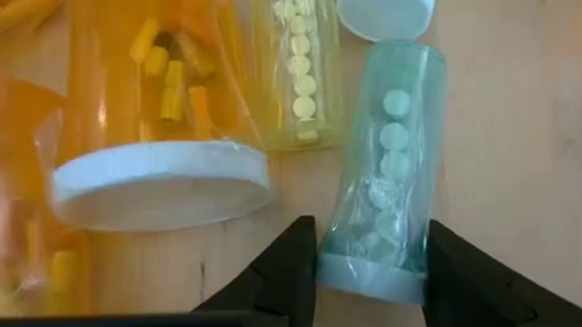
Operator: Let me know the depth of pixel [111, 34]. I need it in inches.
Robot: About 3.6in.
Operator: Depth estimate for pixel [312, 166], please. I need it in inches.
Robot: About 4.8in.
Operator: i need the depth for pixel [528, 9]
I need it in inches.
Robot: About 5.1in.
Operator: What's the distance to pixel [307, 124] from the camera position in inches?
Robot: About 4.4in.
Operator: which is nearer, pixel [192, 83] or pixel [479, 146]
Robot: Pixel [192, 83].
